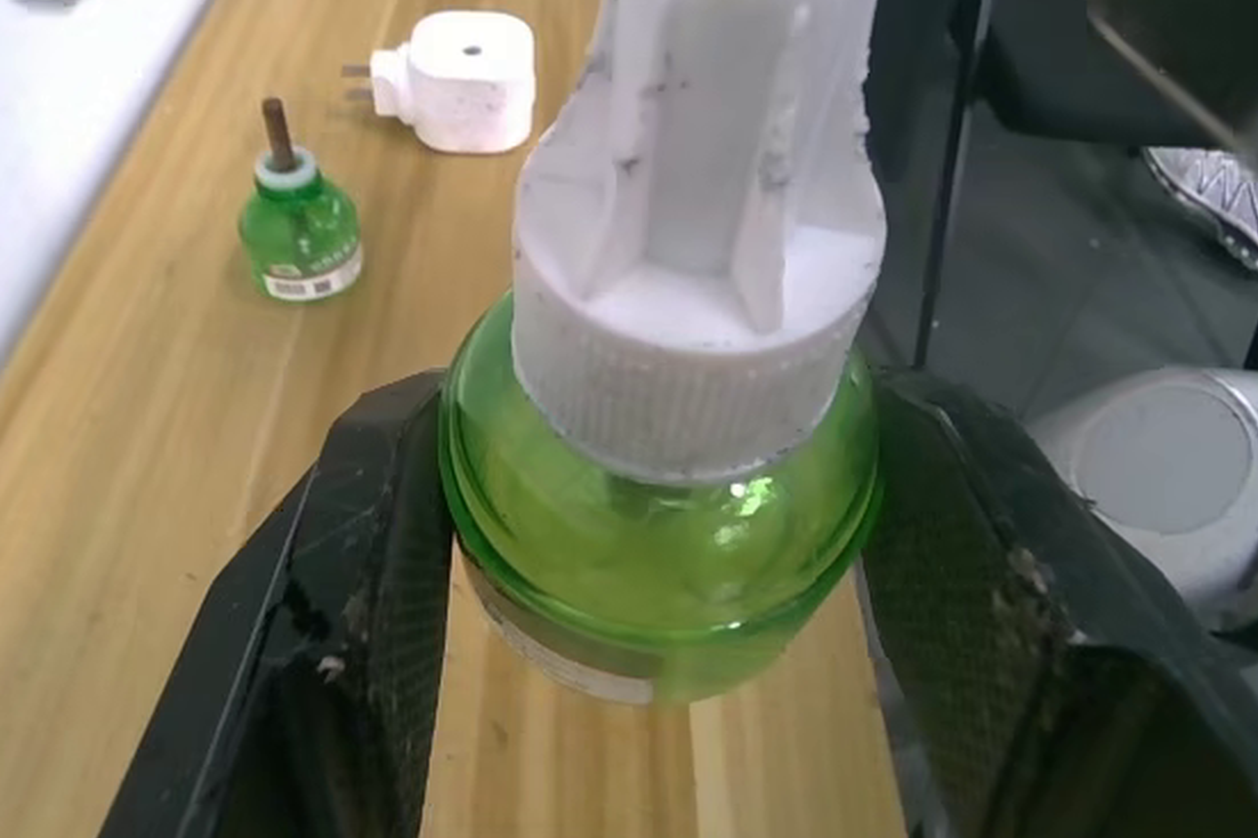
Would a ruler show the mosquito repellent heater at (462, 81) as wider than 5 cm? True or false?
true
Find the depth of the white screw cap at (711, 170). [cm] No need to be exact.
around 6 cm
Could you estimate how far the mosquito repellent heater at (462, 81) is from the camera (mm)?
around 388 mm
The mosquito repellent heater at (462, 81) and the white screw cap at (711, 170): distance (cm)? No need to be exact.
around 35 cm
